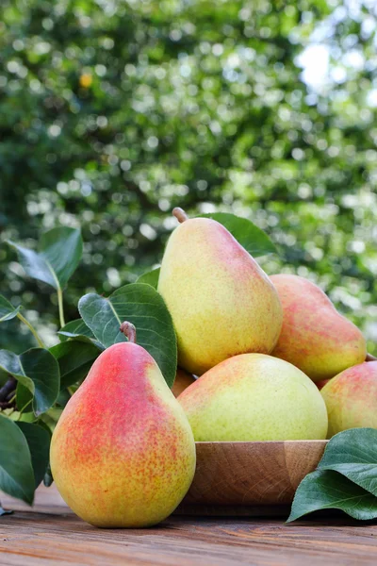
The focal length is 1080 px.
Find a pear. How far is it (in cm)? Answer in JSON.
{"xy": [123, 441], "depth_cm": 51.6}
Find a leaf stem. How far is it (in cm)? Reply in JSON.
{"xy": [60, 307], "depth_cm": 70.1}
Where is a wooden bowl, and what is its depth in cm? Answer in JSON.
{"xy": [250, 476], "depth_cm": 55.3}
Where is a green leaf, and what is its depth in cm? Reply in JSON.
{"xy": [138, 314], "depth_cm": 62.8}
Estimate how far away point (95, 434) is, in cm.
51.9
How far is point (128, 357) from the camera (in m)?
0.550
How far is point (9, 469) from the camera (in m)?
0.591
